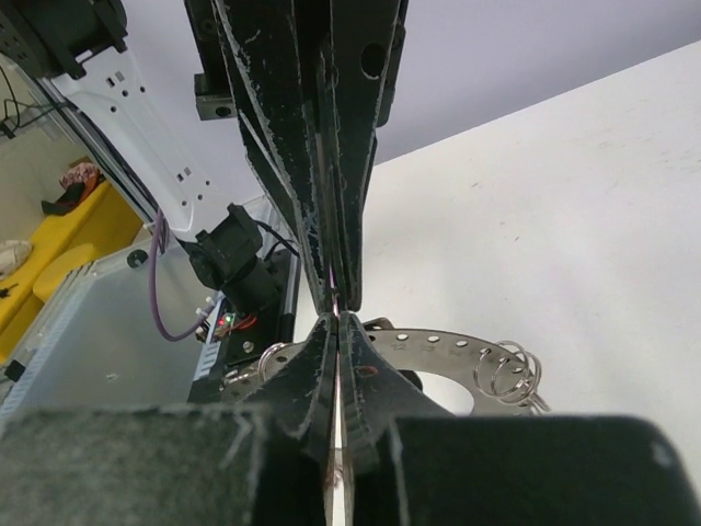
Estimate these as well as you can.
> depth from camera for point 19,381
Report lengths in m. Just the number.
0.736
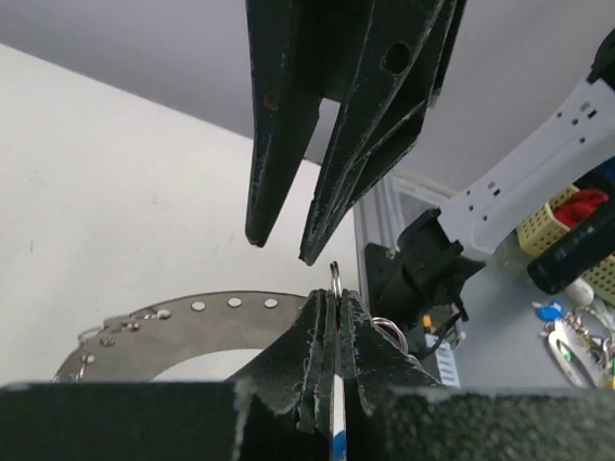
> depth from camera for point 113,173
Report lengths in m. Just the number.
0.543
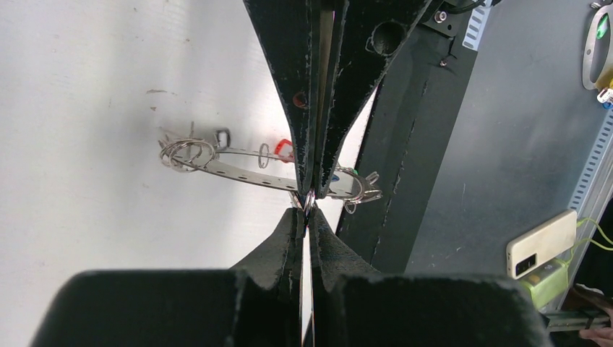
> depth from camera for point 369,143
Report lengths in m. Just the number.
0.390
